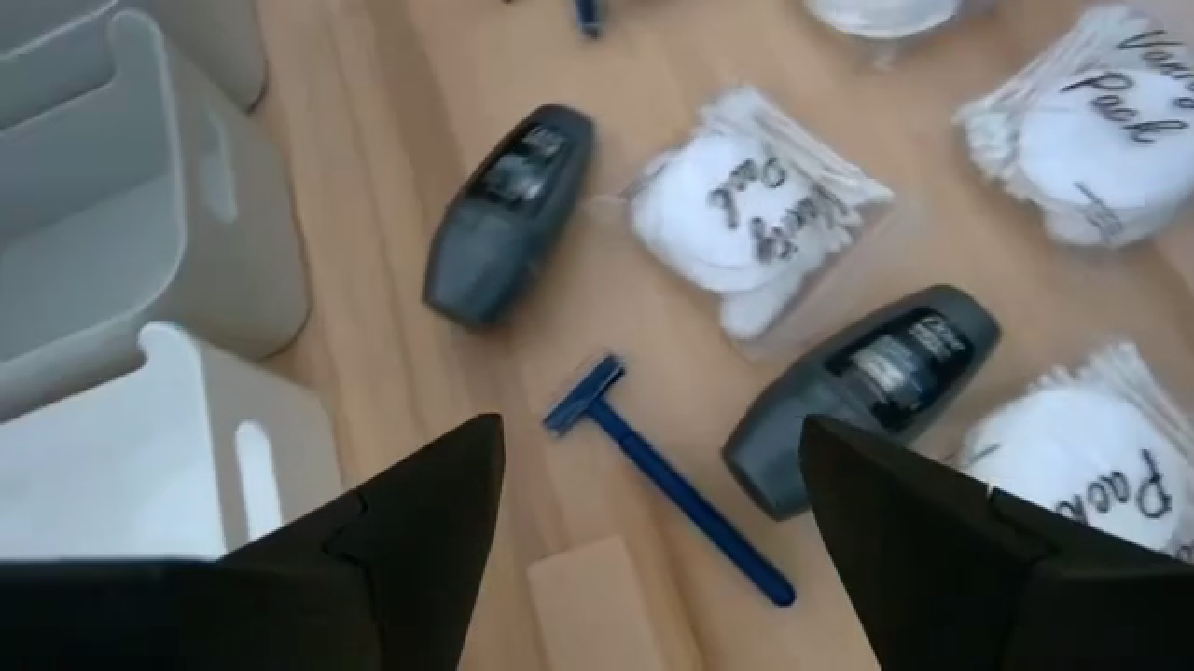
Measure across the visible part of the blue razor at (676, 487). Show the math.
Actual size ≈ 11.4 cm
Opposite edges: (575, 386), (791, 602)
Size in pixels = sqrt((791 - 575)^2 + (602 - 386)^2) = 305 px
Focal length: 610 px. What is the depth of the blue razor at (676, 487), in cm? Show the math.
Depth = focal length * actual size / size in pixels = 610 * 11.4 / 305 = 22.8 cm
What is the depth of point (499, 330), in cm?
26.8
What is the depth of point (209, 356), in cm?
20.3
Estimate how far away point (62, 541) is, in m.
0.28
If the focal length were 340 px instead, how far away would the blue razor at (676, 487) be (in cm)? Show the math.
Depth = focal length * actual size / size in pixels = 340 * 11.4 / 305 = 12.7 cm
